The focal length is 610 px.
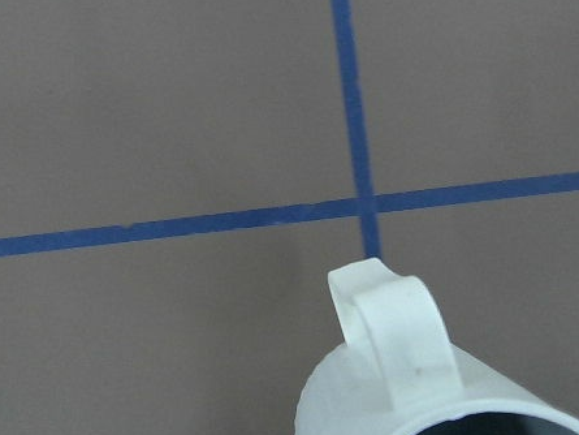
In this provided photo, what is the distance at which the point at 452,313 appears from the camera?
13.12 inches

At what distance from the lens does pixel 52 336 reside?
13.24 inches

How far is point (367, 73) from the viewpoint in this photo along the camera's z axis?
12.94 inches

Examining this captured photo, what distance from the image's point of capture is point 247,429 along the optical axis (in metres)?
0.337

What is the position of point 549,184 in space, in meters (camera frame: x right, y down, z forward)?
(0.141, -0.018, 0.330)

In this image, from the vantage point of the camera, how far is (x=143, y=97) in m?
0.330

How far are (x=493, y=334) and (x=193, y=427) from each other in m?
0.175

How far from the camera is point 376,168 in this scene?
0.331 metres

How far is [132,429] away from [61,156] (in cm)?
15.7

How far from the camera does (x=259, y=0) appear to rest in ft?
1.075

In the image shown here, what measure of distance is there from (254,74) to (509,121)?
0.140m

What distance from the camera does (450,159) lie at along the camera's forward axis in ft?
1.082

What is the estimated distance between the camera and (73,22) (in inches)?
12.94

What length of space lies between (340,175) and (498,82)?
9.8cm

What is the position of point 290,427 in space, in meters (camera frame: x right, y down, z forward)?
(0.001, 0.117, 0.337)

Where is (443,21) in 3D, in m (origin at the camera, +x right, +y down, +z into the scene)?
(0.082, -0.105, 0.327)

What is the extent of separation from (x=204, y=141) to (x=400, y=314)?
0.199 metres

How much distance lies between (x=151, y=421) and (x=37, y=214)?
13.2 cm
